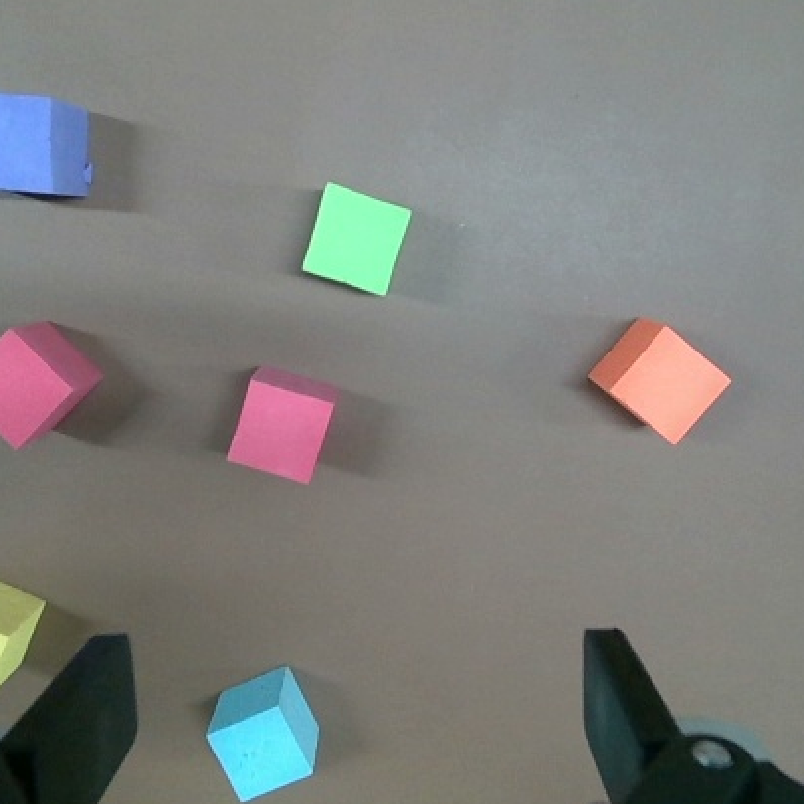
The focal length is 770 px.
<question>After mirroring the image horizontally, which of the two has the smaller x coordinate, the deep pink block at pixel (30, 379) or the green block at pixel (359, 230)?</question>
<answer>The green block</answer>
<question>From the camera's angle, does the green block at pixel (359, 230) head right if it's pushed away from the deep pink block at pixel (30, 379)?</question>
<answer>Yes</answer>
